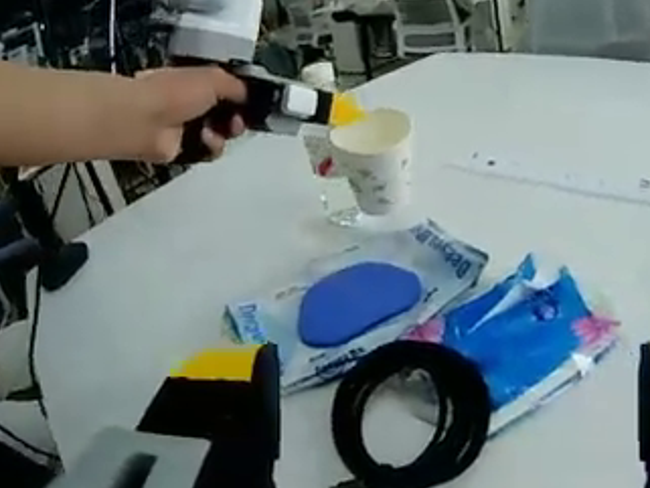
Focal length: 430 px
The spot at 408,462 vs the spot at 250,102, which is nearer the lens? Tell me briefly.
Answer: The spot at 408,462, I think.
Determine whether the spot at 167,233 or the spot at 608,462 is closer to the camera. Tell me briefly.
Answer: The spot at 608,462, by the look of it.
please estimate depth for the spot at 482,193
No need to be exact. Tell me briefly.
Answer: Maybe 0.47 metres.
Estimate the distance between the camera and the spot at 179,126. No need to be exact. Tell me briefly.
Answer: Around 0.29 metres.
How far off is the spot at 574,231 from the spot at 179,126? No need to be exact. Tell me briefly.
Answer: Straight line: 0.36 metres.
